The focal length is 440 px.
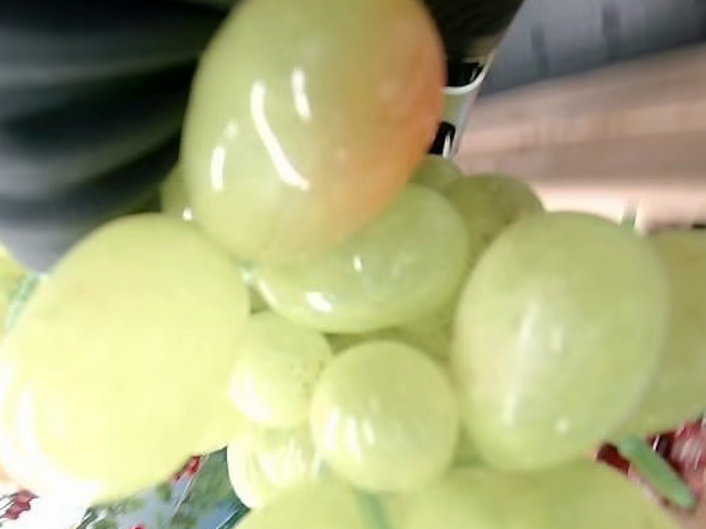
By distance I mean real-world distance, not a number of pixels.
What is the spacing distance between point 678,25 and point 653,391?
10.67 inches

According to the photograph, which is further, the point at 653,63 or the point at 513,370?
the point at 653,63

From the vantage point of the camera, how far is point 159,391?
58 millimetres

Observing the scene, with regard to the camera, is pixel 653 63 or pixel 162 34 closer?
pixel 162 34

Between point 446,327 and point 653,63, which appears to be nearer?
point 446,327

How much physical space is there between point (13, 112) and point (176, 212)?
2.6 cm

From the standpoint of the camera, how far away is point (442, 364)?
0.077m

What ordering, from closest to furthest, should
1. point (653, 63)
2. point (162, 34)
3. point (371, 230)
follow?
point (162, 34), point (371, 230), point (653, 63)

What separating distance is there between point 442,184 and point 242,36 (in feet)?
0.162

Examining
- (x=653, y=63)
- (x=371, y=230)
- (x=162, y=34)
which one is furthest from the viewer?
(x=653, y=63)

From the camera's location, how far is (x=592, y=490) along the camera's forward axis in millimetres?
71

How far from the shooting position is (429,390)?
0.070 meters

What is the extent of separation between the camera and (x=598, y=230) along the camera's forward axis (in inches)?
2.54

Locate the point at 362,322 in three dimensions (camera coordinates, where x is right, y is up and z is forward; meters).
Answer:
(0.001, -0.010, 0.073)

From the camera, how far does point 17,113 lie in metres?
0.043

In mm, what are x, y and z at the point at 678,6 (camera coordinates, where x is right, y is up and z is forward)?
(167, 134, 251)

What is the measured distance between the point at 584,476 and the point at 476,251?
3.8cm

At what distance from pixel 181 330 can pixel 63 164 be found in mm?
26

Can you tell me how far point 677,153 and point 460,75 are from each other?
227 millimetres

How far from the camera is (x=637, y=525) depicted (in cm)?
6.9

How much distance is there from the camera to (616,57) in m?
0.291

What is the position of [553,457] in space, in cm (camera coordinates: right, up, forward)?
(2.8, -2.8, 6.7)

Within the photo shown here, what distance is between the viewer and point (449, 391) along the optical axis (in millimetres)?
72
